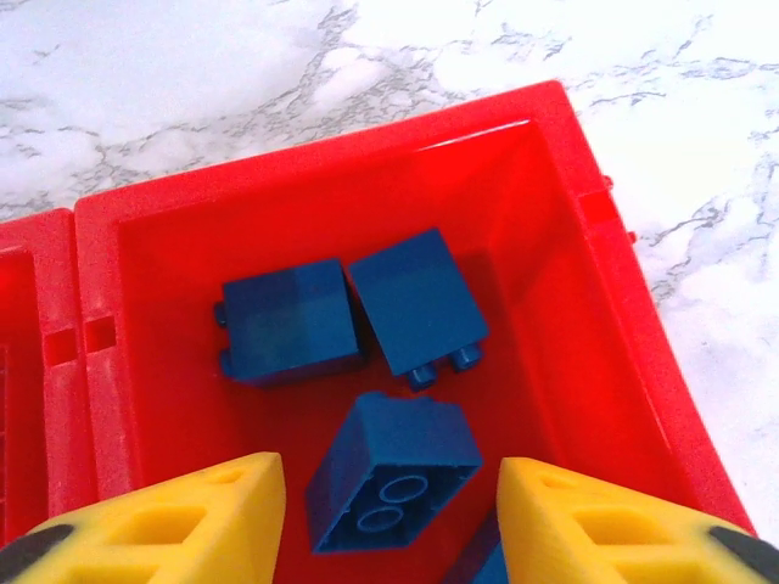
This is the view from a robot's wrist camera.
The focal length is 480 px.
Picture a shutter sliding down over the image from the top. Which gets covered first: the blue lego @ (426,319) or the small blue plastic brick @ (402,455)?
(A) the blue lego
(B) the small blue plastic brick
A

Sorting by position in the frame with the lowest in the image listed first, which of the blue lego @ (426,319) or the small blue plastic brick @ (402,455) comes first?
(A) the blue lego
(B) the small blue plastic brick
B

